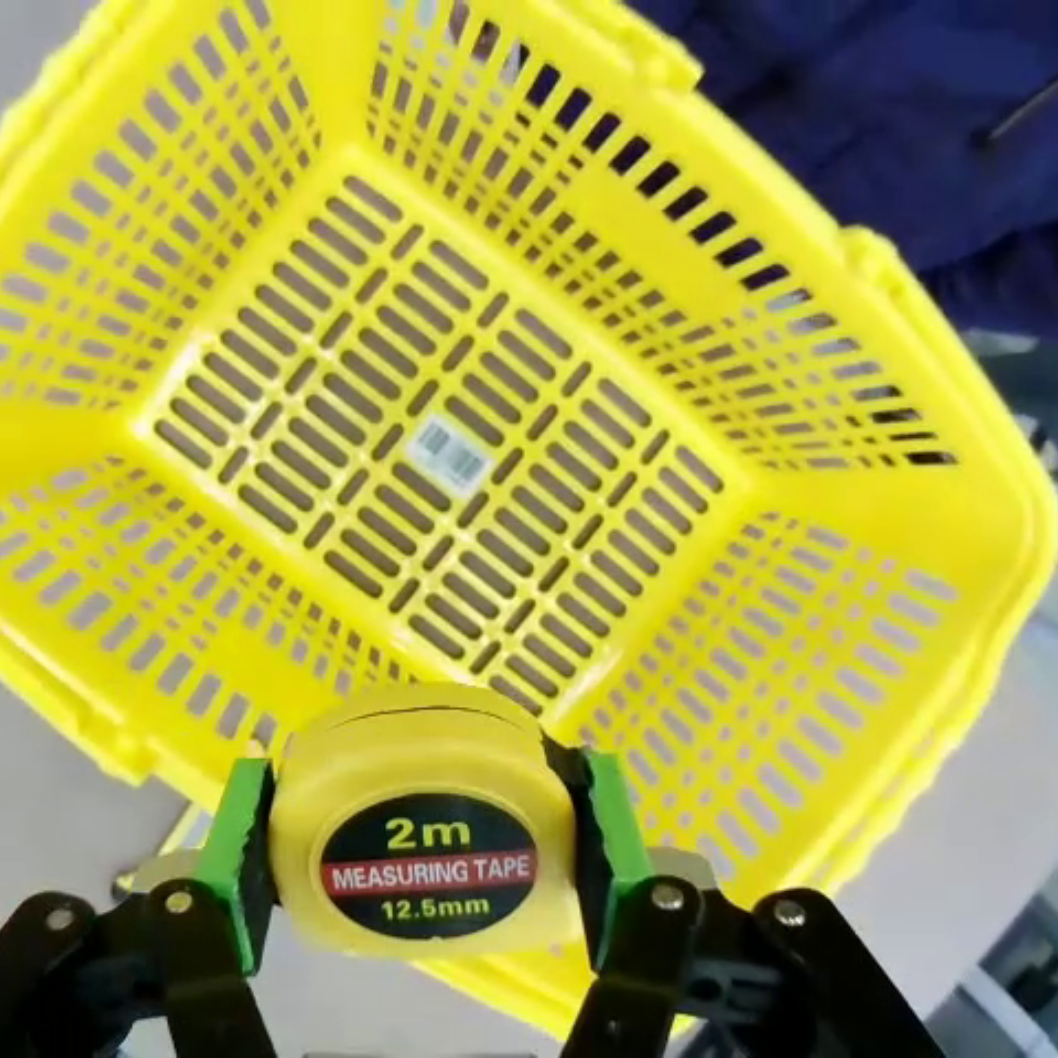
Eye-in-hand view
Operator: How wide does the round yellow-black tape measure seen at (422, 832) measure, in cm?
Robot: roughly 4.9 centimetres
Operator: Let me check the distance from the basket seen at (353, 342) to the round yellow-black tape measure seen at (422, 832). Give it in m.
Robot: Roughly 0.295 metres in a straight line.
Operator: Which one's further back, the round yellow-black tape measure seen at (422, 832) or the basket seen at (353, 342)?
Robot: I'd go with the basket.
